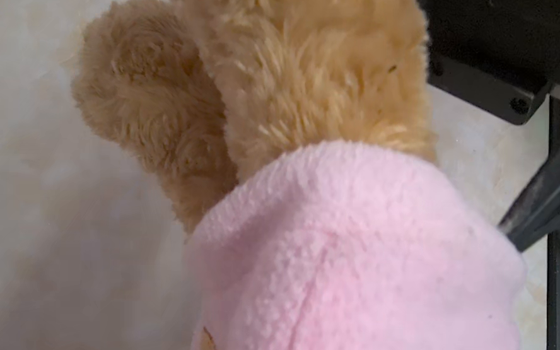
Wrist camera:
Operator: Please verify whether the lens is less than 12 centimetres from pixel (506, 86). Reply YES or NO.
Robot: NO
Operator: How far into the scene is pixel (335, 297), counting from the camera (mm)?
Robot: The depth is 63 millimetres.
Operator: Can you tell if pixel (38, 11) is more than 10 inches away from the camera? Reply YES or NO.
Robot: YES
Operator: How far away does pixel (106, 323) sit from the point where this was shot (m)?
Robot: Close to 0.287 metres.
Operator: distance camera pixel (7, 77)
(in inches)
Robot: Estimated at 15.0 inches.
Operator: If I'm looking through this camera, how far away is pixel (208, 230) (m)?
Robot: 0.081 metres, roughly.
